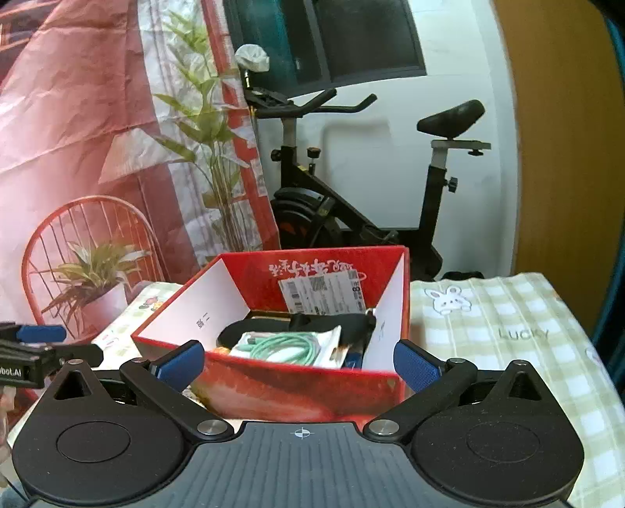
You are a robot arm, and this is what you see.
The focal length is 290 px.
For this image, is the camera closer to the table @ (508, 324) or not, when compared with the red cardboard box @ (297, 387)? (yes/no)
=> No
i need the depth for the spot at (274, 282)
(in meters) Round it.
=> 0.47
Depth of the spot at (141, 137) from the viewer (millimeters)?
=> 663
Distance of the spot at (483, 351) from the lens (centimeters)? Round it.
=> 34
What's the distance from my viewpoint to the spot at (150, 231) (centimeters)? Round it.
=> 74
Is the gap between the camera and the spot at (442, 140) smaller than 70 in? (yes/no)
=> Yes
